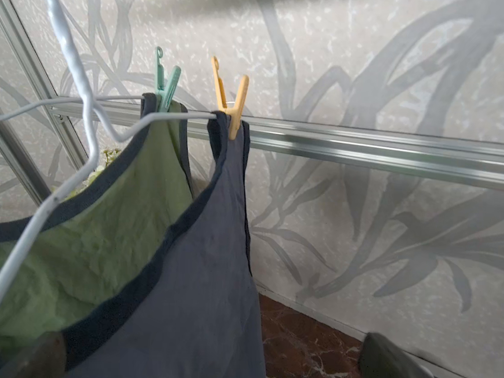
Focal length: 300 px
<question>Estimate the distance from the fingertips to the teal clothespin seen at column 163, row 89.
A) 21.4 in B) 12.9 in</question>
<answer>B</answer>
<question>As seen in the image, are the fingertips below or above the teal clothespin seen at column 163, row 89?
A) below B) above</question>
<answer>A</answer>
